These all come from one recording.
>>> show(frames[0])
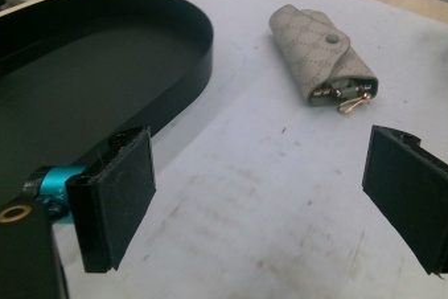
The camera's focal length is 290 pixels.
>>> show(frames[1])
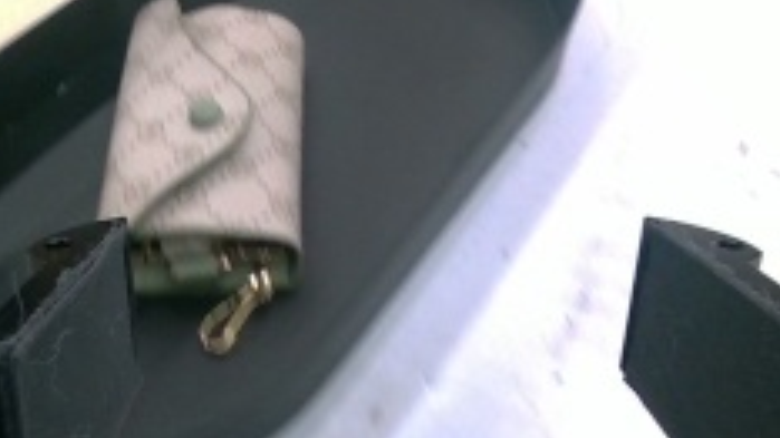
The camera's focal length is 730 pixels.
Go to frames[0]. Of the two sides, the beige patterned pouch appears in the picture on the right.
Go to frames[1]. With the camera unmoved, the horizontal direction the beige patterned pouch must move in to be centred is right.
